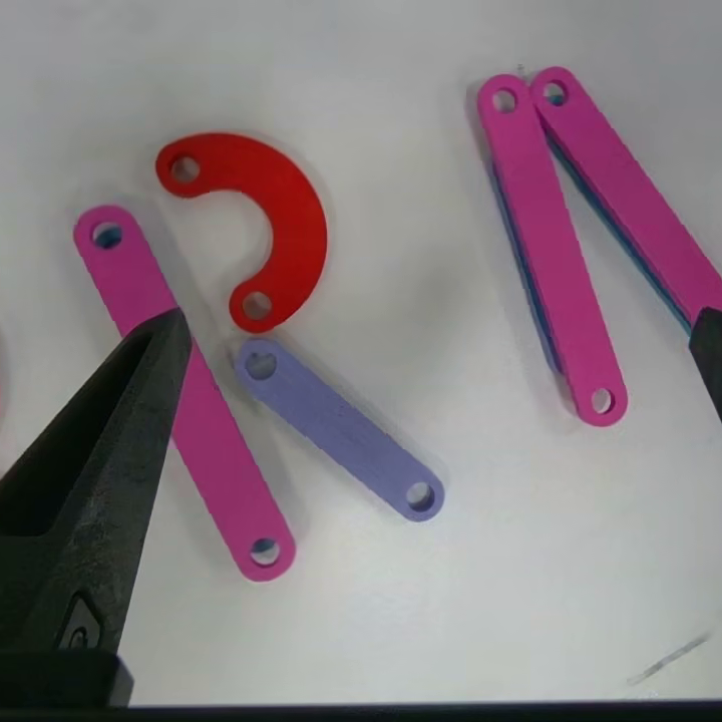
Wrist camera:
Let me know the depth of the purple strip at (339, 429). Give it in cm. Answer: 22.0 cm.
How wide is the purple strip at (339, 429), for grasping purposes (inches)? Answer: 0.7 in.
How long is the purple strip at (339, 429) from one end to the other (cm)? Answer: 8.7 cm.
